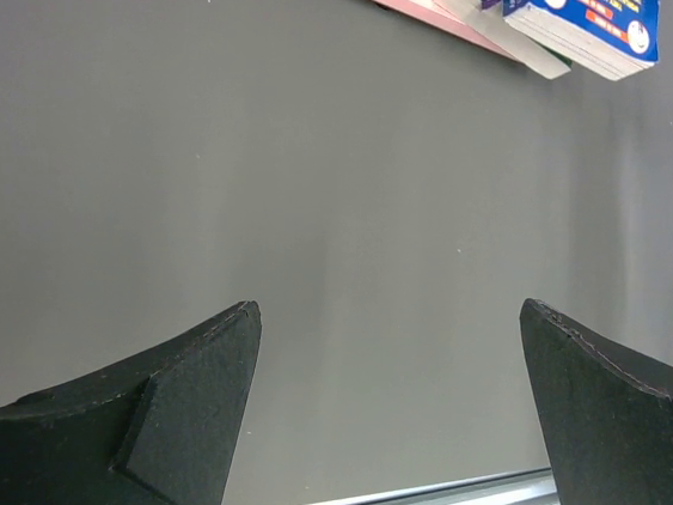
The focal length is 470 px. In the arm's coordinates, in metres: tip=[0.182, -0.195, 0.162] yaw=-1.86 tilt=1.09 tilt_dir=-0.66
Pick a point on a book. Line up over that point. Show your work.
Book: at (593, 12)
Spot straight below the gripper: (245, 307)
Error right in the picture ≈ 0.198 m
Error up in the picture ≈ 0.199 m
Picture right, in the arm's axes = (cos(yaw), sin(yaw)) = (cos(-1.86), sin(-1.86)) = (-0.285, -0.958)
Picture up, in the arm's axes = (-sin(yaw), cos(yaw)) = (0.958, -0.285)
Move = error right × picture right + error up × picture up = 0.198 × (-0.285, -0.958) + 0.199 × (0.958, -0.285) = (0.134, -0.246) m
New position = tip + move = (0.182, -0.195) + (0.134, -0.246) = (0.316, -0.441) m
Length of the move = √(0.134² + (-0.246)²) = 0.280 m
Lined up before moving (within 0.02 m)? 0.280 ≥ 0.02, so no
